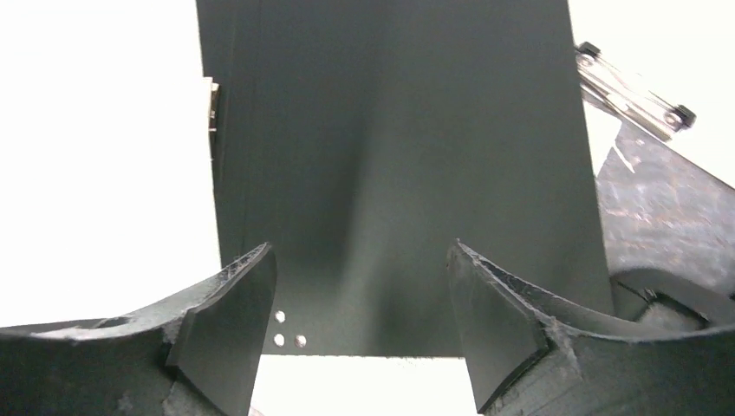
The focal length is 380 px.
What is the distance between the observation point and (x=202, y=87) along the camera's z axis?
296 mm

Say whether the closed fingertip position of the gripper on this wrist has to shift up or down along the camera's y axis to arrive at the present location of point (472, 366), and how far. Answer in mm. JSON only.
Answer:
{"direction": "down", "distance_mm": 32}

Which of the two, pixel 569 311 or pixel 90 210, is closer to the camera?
pixel 569 311

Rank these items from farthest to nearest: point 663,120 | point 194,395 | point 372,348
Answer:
point 663,120
point 372,348
point 194,395

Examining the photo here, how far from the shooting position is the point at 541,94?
0.278m

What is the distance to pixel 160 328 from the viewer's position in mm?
68

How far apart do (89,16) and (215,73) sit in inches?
5.03

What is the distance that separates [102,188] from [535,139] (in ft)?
1.064

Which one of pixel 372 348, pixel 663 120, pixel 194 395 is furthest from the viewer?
pixel 663 120

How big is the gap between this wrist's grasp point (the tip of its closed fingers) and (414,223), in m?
0.118

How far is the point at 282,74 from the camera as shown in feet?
0.969

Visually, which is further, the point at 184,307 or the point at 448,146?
the point at 448,146

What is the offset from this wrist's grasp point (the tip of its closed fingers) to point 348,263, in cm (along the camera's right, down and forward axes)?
(-1.0, 2.1, 10.8)

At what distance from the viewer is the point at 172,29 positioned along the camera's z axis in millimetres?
312

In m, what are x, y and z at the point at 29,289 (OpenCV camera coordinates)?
(-0.242, 0.058, 0.267)

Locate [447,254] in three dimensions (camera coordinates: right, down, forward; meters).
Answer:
(0.056, 0.031, 0.255)

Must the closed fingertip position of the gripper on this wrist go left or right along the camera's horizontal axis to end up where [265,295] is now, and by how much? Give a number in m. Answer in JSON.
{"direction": "left", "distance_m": 0.034}

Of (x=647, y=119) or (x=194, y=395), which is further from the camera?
(x=647, y=119)

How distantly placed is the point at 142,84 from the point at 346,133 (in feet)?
0.568

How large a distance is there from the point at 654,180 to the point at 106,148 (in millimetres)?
405

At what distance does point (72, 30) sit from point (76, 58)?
0.027 metres

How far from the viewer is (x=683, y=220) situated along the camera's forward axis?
0.251 m

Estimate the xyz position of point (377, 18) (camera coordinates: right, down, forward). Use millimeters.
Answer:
(10, -155, 303)

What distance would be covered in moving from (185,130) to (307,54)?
0.112 metres

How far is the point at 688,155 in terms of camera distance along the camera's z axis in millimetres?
260

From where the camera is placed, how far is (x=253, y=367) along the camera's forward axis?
11.9 centimetres

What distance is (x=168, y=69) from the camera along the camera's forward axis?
30.2 cm
